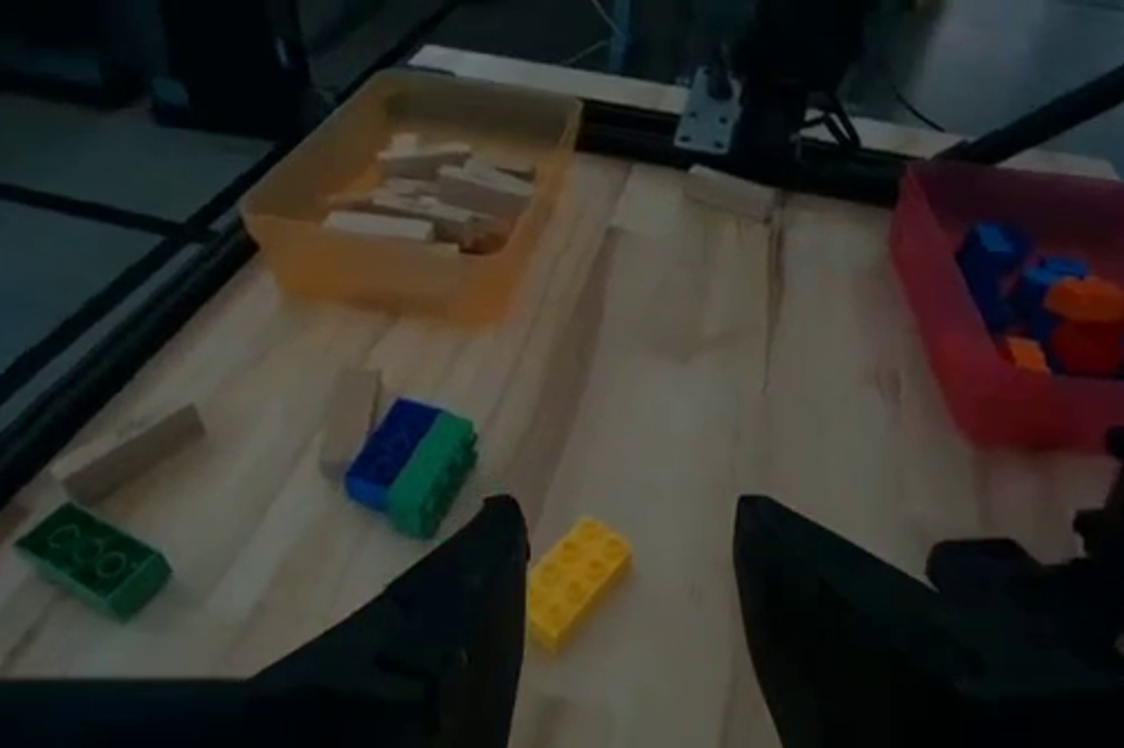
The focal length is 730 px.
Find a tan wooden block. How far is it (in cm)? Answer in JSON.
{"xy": [100, 468], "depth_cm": 38.3}
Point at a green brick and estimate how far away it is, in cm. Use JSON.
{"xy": [95, 560], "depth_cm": 34.3}
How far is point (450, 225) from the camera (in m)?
0.53
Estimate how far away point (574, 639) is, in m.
0.35
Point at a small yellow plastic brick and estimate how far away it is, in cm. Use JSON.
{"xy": [583, 564], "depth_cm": 36.1}
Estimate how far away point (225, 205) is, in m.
2.05
